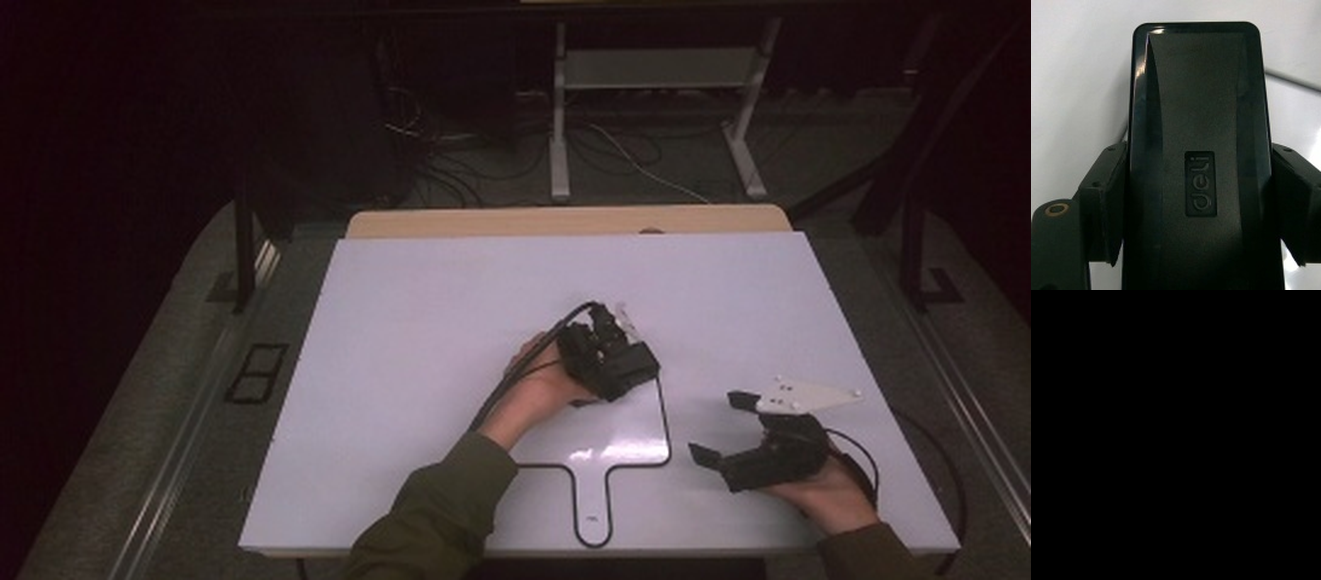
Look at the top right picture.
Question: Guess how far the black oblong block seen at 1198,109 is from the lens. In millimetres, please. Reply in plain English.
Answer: The estimated depth of the black oblong block seen at 1198,109 from the camera is 83 mm.

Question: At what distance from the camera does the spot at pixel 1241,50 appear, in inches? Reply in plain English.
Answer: The distance between the lens and the spot at pixel 1241,50 is 3.5 in.

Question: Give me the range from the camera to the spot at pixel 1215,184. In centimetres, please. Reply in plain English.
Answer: The range from the camera to the spot at pixel 1215,184 is 7.7 cm.

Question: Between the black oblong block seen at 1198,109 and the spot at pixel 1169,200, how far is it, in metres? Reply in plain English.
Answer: The distance from the spot at pixel 1169,200 to the black oblong block seen at 1198,109 is 0.030 m.

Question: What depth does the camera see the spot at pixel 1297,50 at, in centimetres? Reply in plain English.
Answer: In camera coordinates, the spot at pixel 1297,50 has a depth of 13.5 cm.

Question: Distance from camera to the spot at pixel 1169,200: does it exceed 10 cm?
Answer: No.

